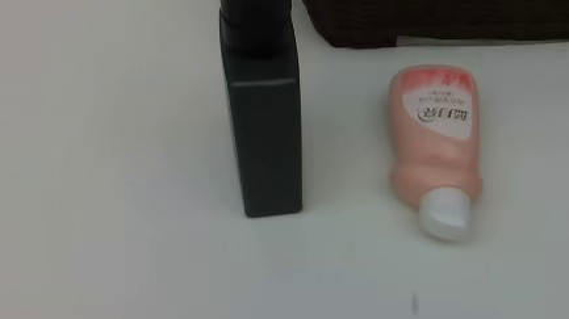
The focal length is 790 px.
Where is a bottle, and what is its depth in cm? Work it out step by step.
Location: (255, 3)
Opposite edges: (226, 80), (298, 73)
Size in pixels = sqrt((298 - 226)^2 + (80 - 73)^2) = 72 px
True size ≈ 3.3 cm
Depth = focal length * true size / size in pixels = 790 * 3.3 / 72 = 36.2 cm
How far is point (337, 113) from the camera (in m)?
0.497
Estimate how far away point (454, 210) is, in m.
0.426
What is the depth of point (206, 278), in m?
0.422
